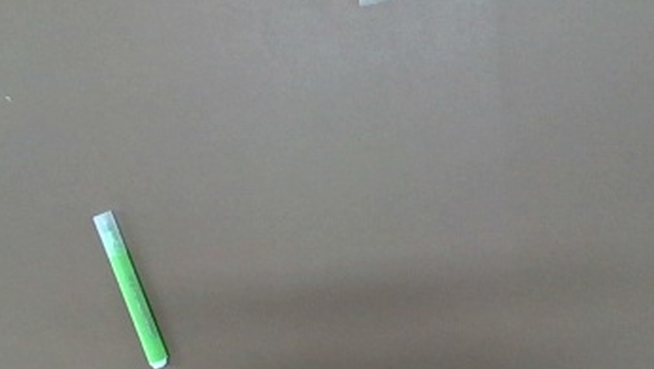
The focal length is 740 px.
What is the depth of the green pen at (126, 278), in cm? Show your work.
True size ≈ 12.9 cm
Opposite edges: (102, 215), (161, 366)
Size in pixels = √((161 - 102)² + (366 - 215)²) = 162 px
Depth = focal length × true size / size in pixels = 740 × 12.9 / 162 = 58.9 cm
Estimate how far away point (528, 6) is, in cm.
53.9
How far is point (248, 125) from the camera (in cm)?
56.5
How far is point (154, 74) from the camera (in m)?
0.568
